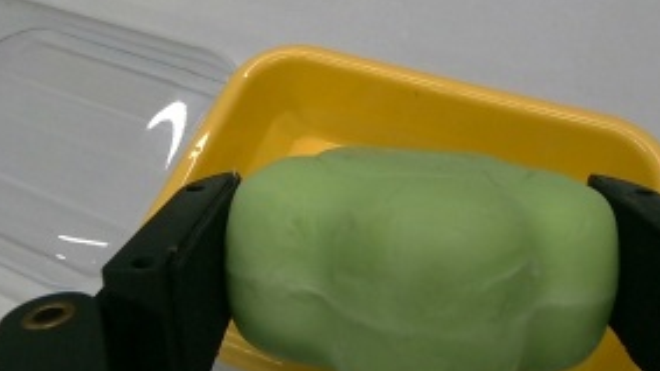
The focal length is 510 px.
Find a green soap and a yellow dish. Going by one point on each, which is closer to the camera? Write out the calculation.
Green soap: pixel (425, 262), depth ≈ 6.5 cm
Yellow dish: pixel (311, 101), depth ≈ 16.5 cm
Comparison: 6.5 < 16.5
Closer: green soap
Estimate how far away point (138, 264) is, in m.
0.07
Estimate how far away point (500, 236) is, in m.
0.07
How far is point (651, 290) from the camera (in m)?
0.08
